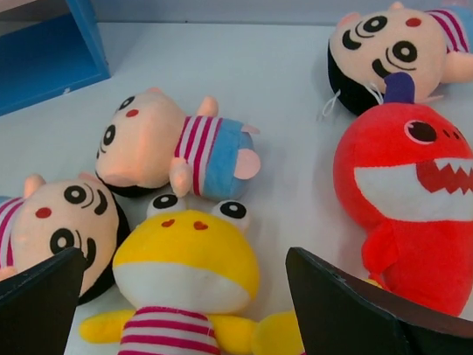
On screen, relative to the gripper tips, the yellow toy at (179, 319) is lower.
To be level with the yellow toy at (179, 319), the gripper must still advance 0.02 meters.
